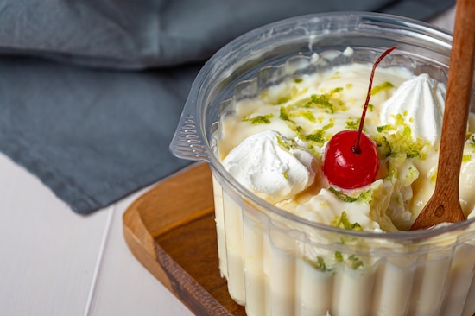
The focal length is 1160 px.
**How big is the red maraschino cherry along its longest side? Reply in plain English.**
That's around 5.3 cm.

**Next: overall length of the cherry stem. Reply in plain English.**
About 3.8 cm.

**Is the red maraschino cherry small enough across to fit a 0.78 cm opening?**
no

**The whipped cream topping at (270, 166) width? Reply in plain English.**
Looks like 3.2 cm.

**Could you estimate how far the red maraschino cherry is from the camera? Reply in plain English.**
40.8 cm, roughly.

